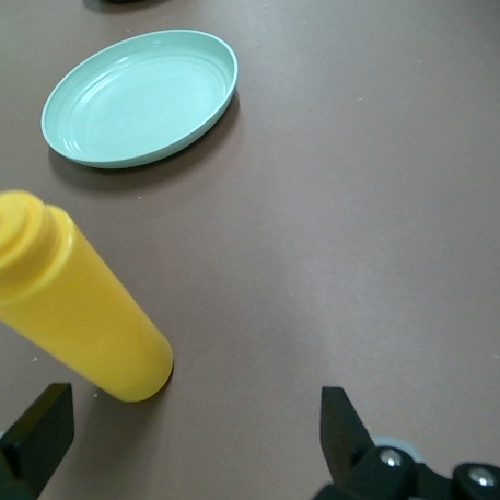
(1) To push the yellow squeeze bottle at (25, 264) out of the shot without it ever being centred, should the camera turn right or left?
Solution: right
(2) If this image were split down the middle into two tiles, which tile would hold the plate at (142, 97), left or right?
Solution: left
